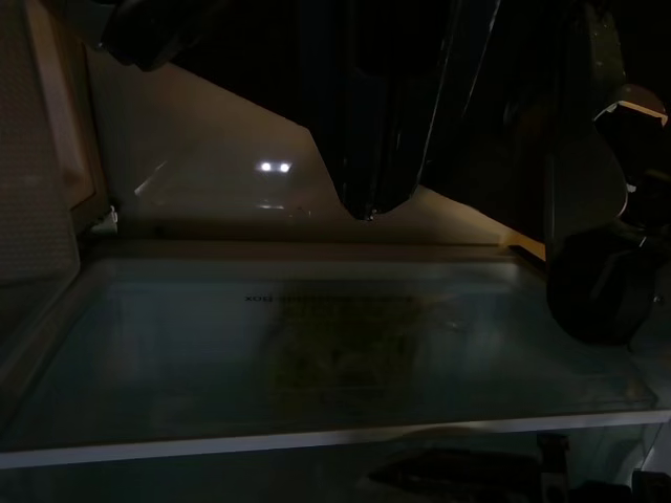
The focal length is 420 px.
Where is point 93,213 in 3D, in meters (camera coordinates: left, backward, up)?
(0.253, -0.425, 0.048)

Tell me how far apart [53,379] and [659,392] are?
1.597 ft

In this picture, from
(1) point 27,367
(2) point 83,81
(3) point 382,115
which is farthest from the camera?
(2) point 83,81

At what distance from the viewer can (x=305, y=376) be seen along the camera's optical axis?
36.6 centimetres

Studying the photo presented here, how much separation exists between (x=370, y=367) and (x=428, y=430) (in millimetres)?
100

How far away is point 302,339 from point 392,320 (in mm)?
103

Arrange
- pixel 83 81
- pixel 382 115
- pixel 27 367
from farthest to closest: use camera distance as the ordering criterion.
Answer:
pixel 83 81 > pixel 27 367 > pixel 382 115

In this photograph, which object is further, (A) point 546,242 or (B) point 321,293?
(B) point 321,293

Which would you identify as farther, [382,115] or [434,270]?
[434,270]

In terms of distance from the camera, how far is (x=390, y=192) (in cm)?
9.5

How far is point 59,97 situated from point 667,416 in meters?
0.58

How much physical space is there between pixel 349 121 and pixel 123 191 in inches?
19.98

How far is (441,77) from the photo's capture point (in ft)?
0.22

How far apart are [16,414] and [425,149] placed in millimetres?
328

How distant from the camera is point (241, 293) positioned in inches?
18.08

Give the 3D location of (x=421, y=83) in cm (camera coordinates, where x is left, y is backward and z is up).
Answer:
(-1.4, -6.6, 2.8)

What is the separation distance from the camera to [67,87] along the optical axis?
0.38 m

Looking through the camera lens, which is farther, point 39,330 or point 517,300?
point 517,300

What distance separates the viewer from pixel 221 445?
10.53 inches

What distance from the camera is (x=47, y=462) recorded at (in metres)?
0.25

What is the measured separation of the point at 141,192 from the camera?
50.5 centimetres

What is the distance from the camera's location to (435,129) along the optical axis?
0.07 metres

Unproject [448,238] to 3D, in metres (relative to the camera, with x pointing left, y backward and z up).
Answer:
(-0.158, -0.585, 0.029)
